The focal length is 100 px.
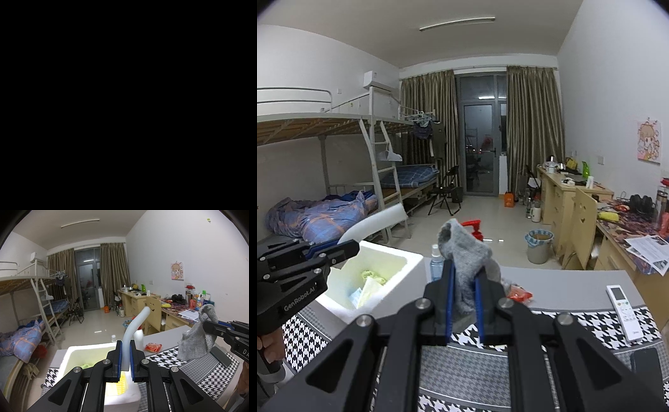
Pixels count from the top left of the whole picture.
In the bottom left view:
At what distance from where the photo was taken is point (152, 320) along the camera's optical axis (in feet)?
4.38

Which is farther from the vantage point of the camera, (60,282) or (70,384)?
(60,282)

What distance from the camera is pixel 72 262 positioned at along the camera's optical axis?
2827 millimetres

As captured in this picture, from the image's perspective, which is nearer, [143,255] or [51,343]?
[51,343]

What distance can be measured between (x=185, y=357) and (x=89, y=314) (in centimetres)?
349.4

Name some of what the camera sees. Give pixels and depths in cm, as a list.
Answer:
- houndstooth mat (163,359): 38.0 cm
- white foam box (73,354): 22.8 cm
- white foam strip (134,325): 12.4 cm

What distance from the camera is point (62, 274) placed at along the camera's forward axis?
90.60 inches

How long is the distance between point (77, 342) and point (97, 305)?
2.32 m

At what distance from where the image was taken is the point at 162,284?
180.6 centimetres

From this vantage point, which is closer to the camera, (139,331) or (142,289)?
(139,331)

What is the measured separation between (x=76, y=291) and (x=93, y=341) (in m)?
2.43

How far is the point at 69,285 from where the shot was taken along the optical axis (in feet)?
9.66

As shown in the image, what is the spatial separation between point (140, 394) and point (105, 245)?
418.2 cm

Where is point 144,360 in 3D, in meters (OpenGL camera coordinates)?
(0.017, -0.037, -0.078)

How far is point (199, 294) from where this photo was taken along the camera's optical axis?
3.138 ft

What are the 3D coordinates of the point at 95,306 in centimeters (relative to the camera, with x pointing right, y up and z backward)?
(-124.1, 47.4, -385.6)

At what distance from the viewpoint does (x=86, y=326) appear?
8.000ft

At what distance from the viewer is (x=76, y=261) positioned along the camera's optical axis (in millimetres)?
2968
